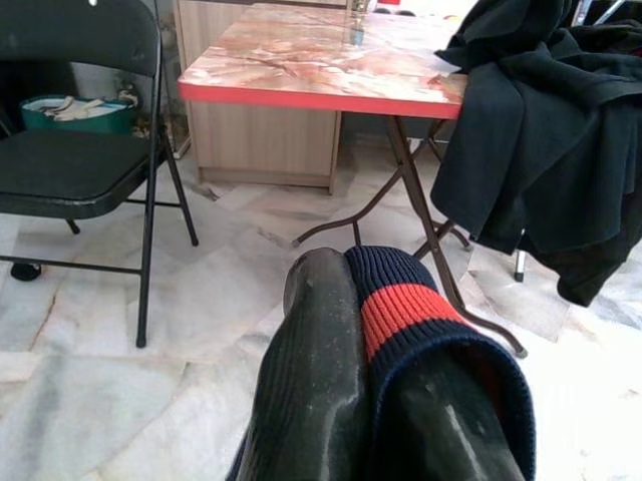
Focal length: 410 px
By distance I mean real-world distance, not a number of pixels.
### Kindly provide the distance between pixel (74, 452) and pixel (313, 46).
90.3 centimetres

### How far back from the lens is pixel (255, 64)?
56.0 centimetres

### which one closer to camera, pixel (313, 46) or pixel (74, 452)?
Pixel (313, 46)

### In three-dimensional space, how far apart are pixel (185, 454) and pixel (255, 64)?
75.8 centimetres

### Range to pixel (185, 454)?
83.4 centimetres

